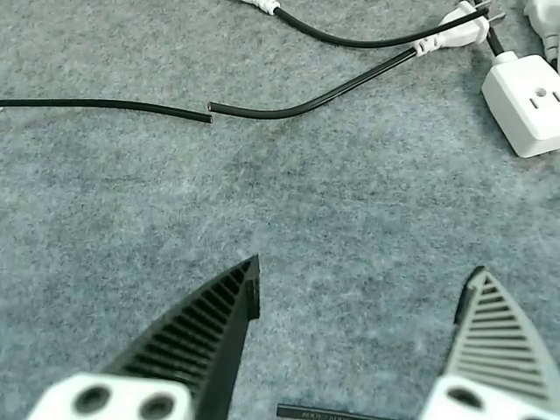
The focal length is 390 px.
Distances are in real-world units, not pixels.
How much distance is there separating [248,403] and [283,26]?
0.211 metres

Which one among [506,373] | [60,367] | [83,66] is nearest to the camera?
[506,373]

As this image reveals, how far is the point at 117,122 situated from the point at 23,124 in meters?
0.060

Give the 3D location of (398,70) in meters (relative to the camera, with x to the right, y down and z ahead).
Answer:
(0.068, -0.080, 0.226)

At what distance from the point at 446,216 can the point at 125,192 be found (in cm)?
16.7

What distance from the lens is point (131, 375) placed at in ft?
0.263

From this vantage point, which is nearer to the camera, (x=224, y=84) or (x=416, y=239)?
(x=416, y=239)

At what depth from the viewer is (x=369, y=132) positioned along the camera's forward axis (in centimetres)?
21.4

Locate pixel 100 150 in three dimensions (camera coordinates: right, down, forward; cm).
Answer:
(-10.2, -3.4, 22.6)

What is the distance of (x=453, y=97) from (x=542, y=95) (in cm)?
4.1

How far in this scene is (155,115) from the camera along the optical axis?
231 mm

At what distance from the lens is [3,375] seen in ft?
0.616

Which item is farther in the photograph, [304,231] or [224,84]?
[224,84]

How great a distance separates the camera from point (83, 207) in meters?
0.215

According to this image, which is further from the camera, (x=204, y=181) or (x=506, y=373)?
(x=204, y=181)

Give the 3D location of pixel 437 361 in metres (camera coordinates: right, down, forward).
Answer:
(0.068, 0.066, 0.172)

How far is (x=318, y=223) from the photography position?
199mm

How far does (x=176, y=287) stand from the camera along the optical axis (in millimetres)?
194

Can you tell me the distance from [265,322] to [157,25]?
0.199 m

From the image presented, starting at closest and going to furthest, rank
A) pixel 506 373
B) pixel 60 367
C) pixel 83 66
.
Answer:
1. pixel 506 373
2. pixel 60 367
3. pixel 83 66

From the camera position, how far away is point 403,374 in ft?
0.562

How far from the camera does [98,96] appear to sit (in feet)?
0.787

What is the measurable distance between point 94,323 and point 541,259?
0.212 meters
